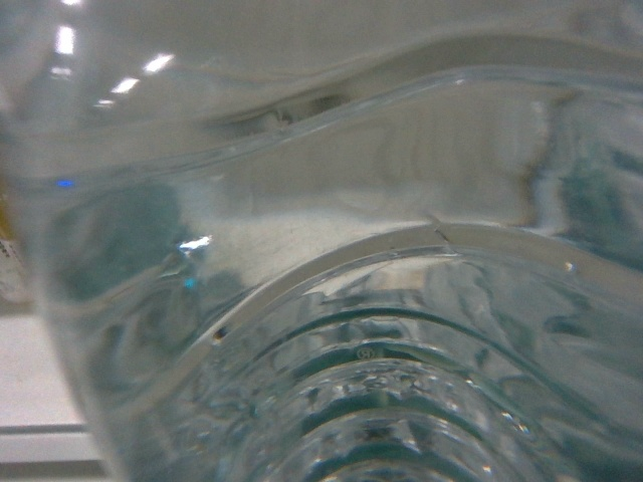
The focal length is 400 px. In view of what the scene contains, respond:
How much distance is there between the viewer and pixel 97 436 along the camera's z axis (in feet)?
0.723
